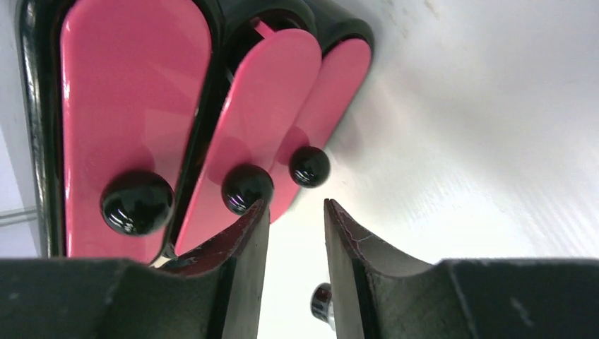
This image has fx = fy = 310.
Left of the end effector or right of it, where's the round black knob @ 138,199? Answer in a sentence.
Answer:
In the photo, the round black knob @ 138,199 is found to the left of the gripper.
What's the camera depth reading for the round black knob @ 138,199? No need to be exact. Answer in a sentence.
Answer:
Seen from the camera, the round black knob @ 138,199 lies at a depth of 13 cm.
